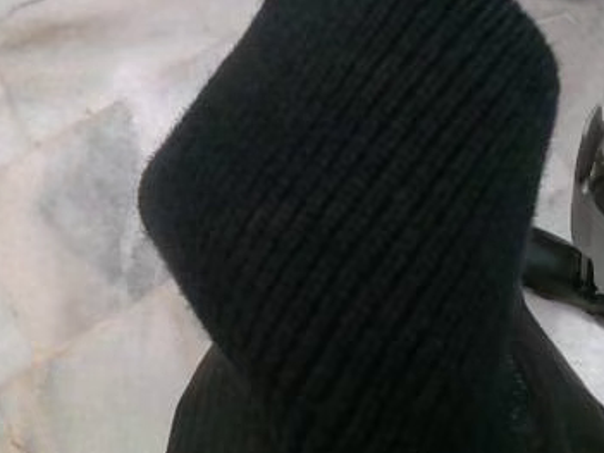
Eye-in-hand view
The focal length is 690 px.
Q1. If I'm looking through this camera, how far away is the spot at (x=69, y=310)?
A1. 83 cm

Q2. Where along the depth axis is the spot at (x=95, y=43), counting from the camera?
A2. 92 cm

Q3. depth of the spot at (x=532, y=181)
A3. 7 cm

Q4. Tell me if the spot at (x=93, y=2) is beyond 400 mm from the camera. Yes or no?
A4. Yes

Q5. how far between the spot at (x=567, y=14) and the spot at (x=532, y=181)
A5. 90 cm

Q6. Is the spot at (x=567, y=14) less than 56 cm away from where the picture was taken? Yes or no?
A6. No

